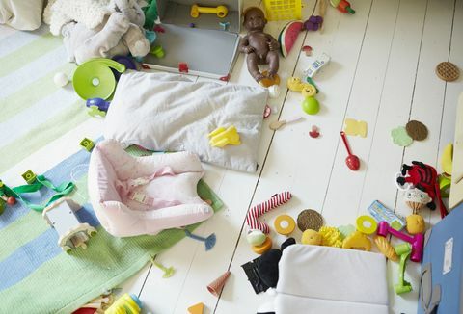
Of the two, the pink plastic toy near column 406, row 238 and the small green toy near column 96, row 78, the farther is the small green toy.
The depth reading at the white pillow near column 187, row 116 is 160 centimetres.
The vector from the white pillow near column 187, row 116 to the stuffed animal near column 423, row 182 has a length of 59 centimetres.
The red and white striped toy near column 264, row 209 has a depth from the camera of 150 centimetres.
